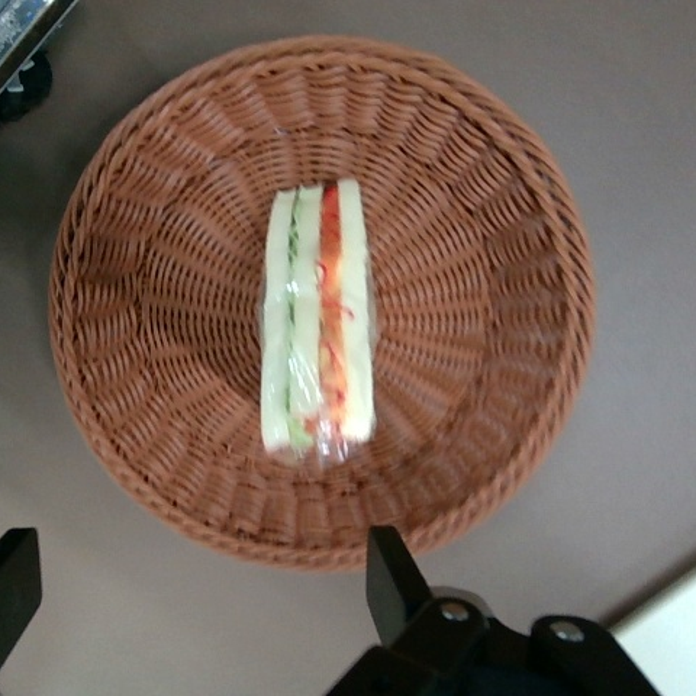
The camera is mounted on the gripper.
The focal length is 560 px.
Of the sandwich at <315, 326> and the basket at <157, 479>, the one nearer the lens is the sandwich.
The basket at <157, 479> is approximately 290 mm in width.
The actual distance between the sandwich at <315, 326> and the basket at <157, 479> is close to 152 mm.
